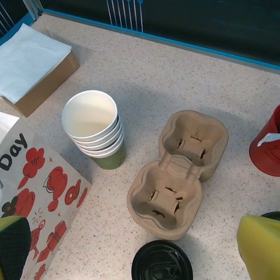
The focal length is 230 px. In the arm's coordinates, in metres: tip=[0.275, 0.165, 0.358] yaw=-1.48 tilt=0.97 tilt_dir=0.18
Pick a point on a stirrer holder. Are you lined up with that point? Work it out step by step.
Stirrer holder: pixel (279, 149)
Where the gripper would land if lowered straight down: (156, 257)
Gap right in the picture ≈ 0.204 m
Gap up in the picture ≈ 0.148 m
Picture right, in the arm's axes = (cos(yaw), sin(yaw)) = (cos(-1.48), sin(-1.48)) = (0.091, -0.996)
Picture up, in the arm's axes = (-sin(yaw), cos(yaw)) = (0.996, 0.091)
Move = gap right × picture right + gap up × picture up = 0.204 × (0.091, -0.996) + 0.148 × (0.996, 0.091) = (0.166, -0.190) m
Goal = tip + move = (0.275, 0.165) + (0.166, -0.190) = (0.441, -0.025) m
Distance to move = √(0.166² + (-0.190)²) = 0.252 m
Lined up (within 0.02 m)? 0.252 ≥ 0.02, so no
